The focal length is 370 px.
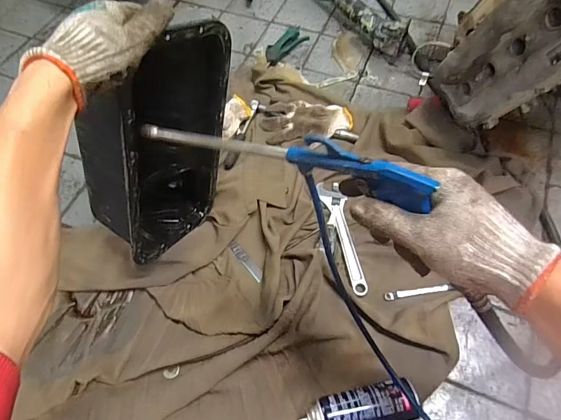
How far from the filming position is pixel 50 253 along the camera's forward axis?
0.941ft

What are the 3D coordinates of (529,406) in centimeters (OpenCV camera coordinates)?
(39.3, 31.0, 58.0)

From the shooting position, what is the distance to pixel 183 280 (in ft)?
2.250

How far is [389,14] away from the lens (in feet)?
3.282

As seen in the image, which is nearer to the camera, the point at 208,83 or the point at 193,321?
the point at 208,83

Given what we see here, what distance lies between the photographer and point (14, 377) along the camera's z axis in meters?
0.232

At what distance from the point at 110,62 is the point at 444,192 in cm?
32.5

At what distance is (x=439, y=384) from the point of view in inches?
23.74

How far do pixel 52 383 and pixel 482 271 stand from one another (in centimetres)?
66.7

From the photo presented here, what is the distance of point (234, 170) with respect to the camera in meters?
0.803

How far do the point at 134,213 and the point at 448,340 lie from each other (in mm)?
554

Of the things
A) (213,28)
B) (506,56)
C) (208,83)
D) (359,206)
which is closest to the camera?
(359,206)

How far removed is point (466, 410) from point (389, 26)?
0.826 meters

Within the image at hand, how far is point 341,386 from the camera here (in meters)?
0.604

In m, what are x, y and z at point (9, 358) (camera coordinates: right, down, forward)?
(-0.176, 0.097, 0.235)

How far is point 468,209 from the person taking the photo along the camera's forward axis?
0.280 meters

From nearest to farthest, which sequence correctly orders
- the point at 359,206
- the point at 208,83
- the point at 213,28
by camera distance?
1. the point at 359,206
2. the point at 213,28
3. the point at 208,83

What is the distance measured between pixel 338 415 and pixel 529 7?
2.128 feet

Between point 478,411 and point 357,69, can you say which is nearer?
point 478,411

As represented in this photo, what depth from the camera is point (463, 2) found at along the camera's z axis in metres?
1.010

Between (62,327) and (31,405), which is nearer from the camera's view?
(31,405)

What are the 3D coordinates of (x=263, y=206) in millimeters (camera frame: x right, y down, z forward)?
(-36, -8, 755)

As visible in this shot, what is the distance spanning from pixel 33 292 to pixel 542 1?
700mm
